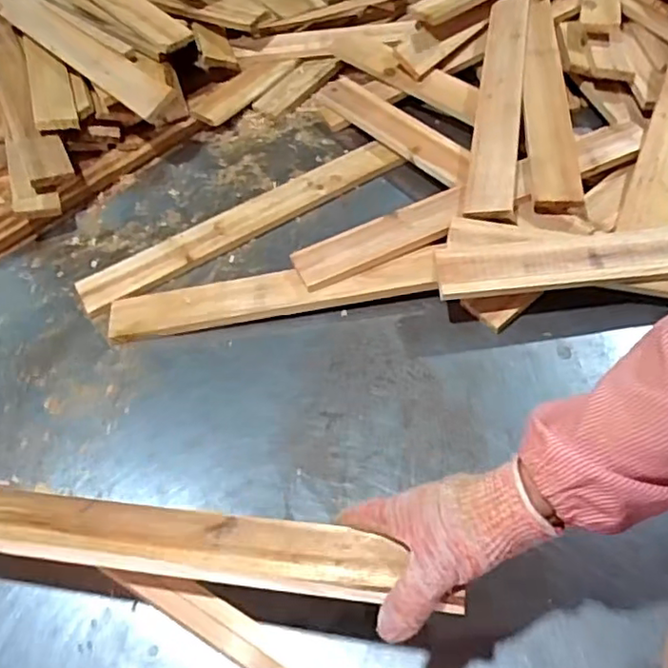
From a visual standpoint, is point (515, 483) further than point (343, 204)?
No

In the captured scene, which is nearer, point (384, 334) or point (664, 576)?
point (664, 576)

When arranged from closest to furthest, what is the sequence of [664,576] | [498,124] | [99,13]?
[664,576]
[498,124]
[99,13]

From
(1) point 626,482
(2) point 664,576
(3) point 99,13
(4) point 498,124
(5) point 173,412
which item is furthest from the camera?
(3) point 99,13

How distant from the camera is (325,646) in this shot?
1.794 ft

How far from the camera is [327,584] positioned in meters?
0.458

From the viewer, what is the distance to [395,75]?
92.0cm

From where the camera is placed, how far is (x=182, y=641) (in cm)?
55.2

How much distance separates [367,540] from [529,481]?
14.1 centimetres

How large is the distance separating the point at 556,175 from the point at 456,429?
0.338 metres

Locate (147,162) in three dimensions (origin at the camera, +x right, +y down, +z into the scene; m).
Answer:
(-0.299, -0.276, 0.955)

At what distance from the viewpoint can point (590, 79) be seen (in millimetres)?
847

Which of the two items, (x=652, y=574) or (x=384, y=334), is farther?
(x=384, y=334)

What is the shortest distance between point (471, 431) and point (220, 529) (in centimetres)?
26.8

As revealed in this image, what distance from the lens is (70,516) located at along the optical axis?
1.765 feet

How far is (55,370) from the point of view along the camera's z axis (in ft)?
2.403

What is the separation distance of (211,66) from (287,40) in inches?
5.54

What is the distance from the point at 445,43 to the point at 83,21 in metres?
0.624

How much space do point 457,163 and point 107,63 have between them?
562 mm

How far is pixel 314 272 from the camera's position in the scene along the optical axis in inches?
28.92

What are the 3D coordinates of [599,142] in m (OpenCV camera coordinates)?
(0.341, -0.247, 0.758)

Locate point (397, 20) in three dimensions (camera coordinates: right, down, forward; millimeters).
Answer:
(111, -549, 1016)

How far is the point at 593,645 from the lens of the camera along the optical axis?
51.8 centimetres
